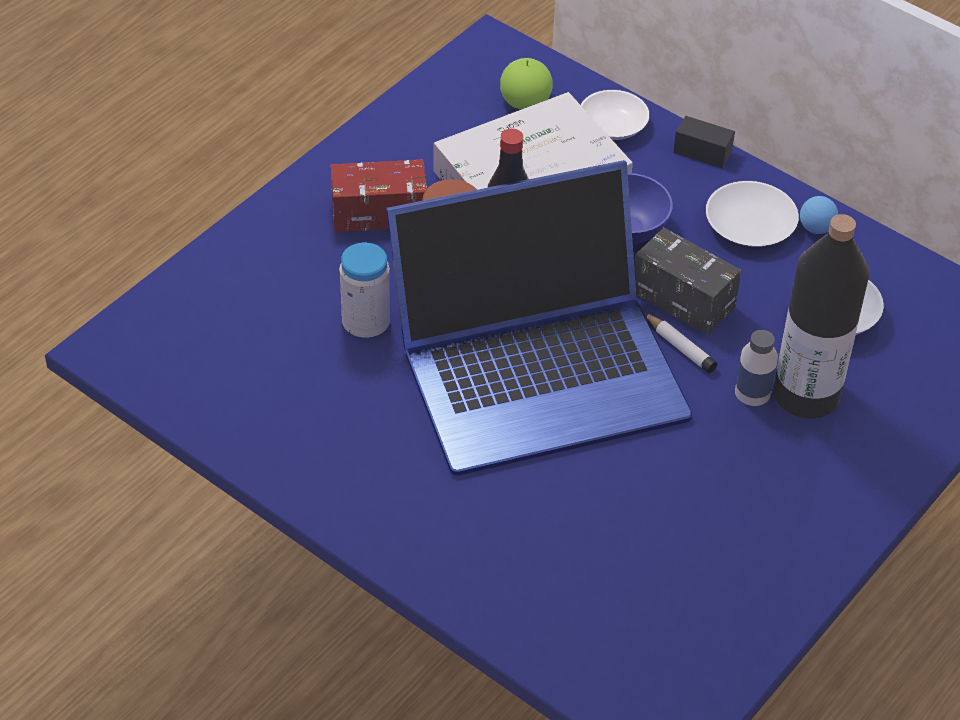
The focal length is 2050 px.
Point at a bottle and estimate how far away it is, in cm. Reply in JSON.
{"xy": [757, 369], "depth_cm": 260.2}
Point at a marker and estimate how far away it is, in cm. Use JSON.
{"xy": [683, 344], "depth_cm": 270.1}
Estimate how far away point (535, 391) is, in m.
2.647
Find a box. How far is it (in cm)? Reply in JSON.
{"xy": [686, 280], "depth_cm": 270.0}
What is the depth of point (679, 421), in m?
2.625
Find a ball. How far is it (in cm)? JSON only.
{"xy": [818, 214], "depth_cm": 282.8}
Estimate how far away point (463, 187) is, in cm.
274.6
